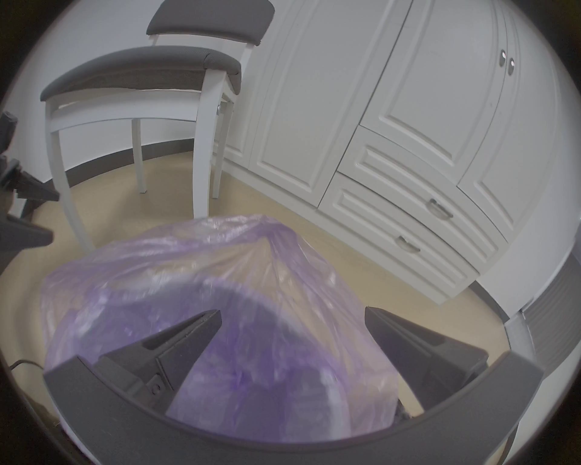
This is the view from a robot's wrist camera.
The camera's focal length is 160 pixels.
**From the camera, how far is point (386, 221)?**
about 54.2 centimetres

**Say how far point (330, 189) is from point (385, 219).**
about 24.3 centimetres

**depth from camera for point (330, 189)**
about 59.7 centimetres

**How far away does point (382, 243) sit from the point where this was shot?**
about 59.0 centimetres

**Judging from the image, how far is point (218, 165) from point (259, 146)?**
about 22.4 centimetres

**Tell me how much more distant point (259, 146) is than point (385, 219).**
about 11.1 centimetres

